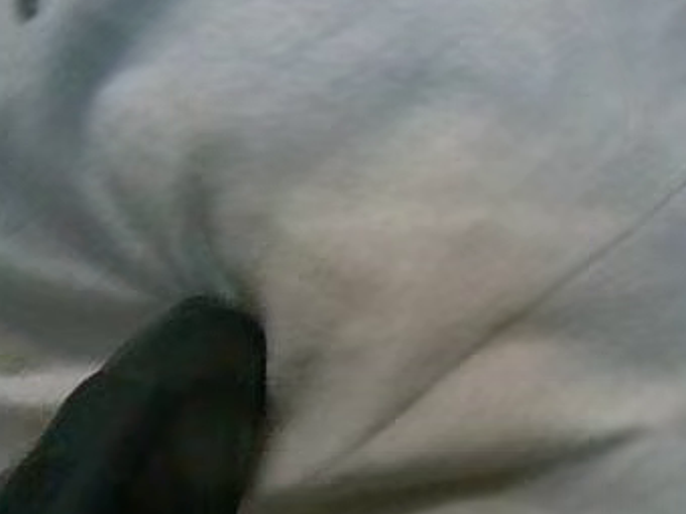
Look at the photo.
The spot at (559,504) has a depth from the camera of 0.083 m.
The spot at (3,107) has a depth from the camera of 0.098 m.
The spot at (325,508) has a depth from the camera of 0.092 m.
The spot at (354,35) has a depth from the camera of 0.088 m.
